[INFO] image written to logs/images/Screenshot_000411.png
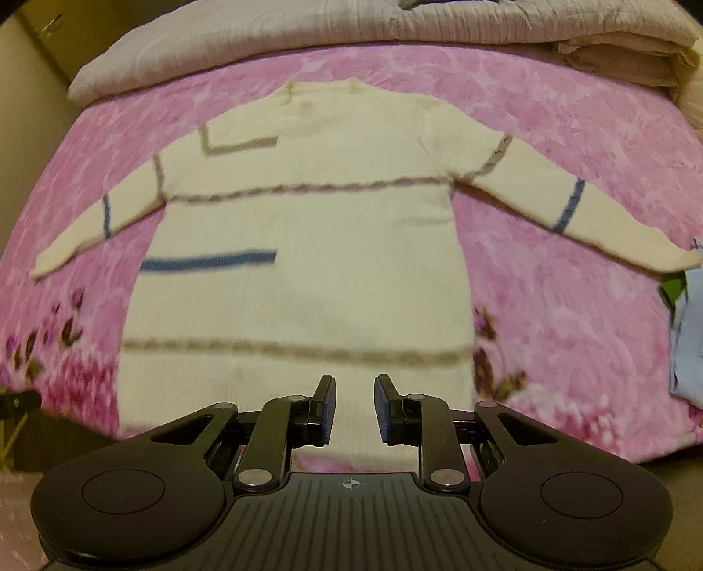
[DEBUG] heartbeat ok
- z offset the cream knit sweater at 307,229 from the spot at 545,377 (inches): 3.8
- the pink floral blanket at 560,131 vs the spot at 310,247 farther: pink floral blanket at 560,131
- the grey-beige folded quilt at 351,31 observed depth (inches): 22.1
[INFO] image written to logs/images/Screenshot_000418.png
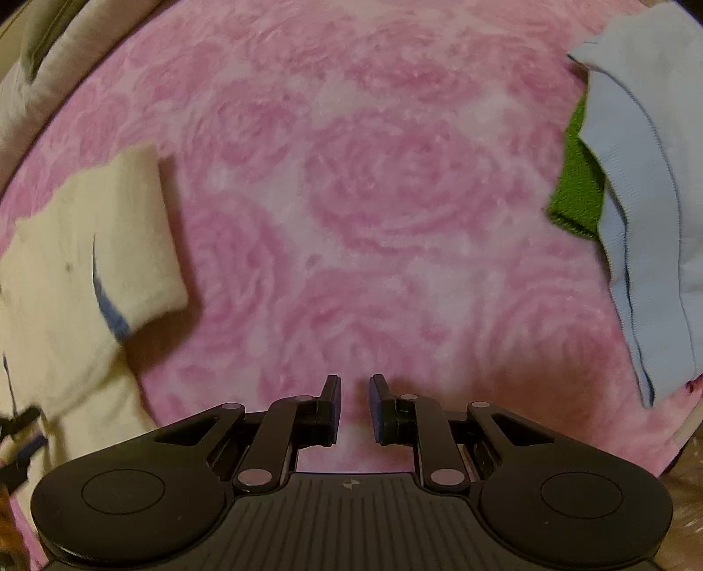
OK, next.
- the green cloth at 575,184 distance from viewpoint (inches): 6.6
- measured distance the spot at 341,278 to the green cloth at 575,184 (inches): 6.7
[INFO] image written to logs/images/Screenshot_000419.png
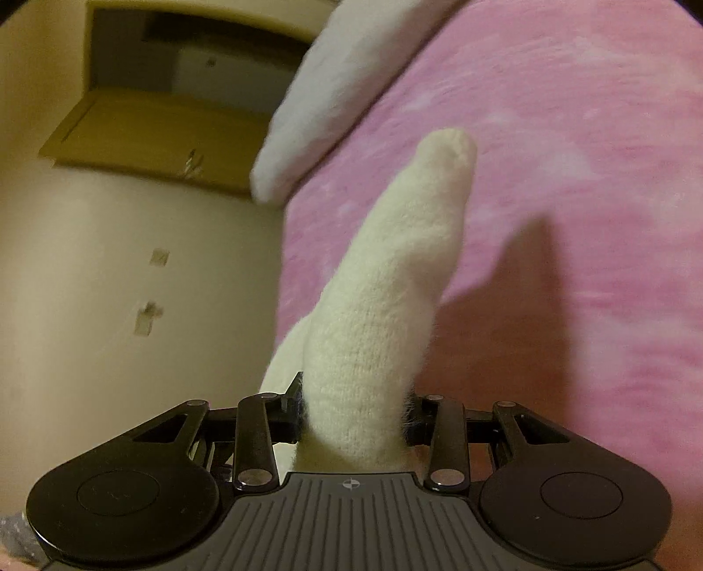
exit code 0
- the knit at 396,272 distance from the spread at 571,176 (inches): 8.9
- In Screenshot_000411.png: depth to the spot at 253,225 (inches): 16.4
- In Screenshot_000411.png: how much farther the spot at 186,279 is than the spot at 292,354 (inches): 2.3
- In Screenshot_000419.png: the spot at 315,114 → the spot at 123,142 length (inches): 65.2
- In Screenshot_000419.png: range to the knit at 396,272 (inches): 4.2
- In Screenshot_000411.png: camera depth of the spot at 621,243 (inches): 13.7
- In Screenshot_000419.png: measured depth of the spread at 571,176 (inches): 8.5
